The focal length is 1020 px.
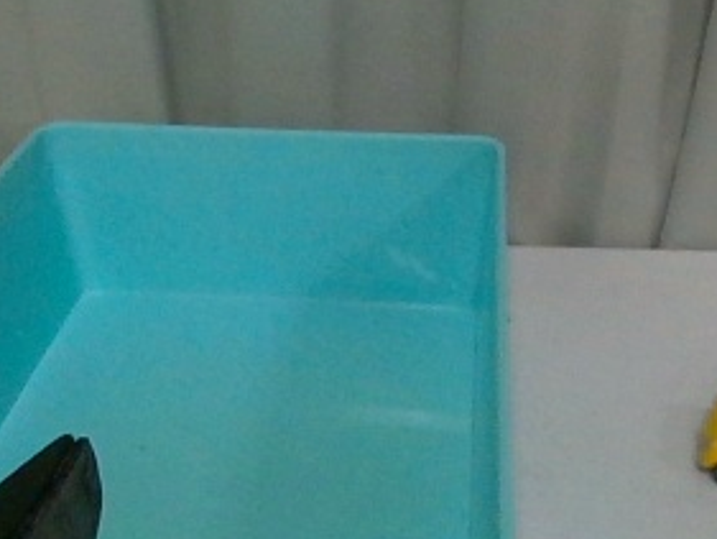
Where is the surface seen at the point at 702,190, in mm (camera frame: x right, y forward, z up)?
(201, 585, 46)

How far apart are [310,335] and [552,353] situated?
0.13 metres

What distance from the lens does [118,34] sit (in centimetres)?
54.5

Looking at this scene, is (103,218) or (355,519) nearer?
(355,519)

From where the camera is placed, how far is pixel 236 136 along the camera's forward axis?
0.52 meters

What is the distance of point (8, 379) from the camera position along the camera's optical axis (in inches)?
19.33

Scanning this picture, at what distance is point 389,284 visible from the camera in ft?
1.83

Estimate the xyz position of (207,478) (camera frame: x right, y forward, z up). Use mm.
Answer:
(-66, 458, -92)

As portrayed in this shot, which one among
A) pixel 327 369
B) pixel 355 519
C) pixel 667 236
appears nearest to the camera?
pixel 355 519

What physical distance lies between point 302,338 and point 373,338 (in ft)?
0.12

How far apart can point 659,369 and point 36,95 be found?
0.37m

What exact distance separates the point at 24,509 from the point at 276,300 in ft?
1.58

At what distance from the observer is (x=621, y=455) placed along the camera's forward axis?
0.47m

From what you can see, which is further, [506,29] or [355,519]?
[506,29]

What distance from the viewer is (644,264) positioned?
0.60 meters

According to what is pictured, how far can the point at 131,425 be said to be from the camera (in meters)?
0.49

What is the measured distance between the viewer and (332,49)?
0.55 m

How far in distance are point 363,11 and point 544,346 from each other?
201mm

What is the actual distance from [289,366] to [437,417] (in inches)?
3.28

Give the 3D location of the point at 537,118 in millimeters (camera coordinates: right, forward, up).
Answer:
(101, 567, 85)

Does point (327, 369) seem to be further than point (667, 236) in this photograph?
No

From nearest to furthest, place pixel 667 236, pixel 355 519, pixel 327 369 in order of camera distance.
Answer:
pixel 355 519, pixel 327 369, pixel 667 236

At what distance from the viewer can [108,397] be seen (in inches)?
19.87
